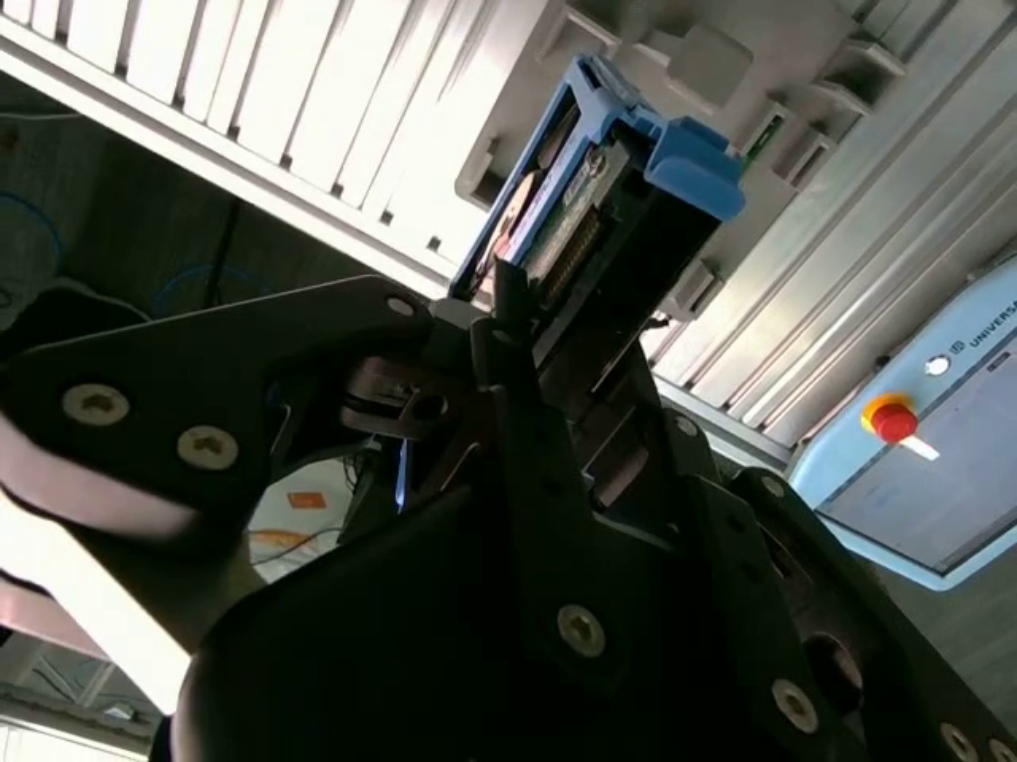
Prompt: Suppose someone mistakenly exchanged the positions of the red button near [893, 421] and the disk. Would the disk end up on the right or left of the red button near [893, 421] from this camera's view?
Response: right

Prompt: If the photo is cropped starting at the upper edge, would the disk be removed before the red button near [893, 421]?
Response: yes

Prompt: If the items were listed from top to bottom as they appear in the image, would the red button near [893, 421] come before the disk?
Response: no

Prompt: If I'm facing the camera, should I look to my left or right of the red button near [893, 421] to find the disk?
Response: right

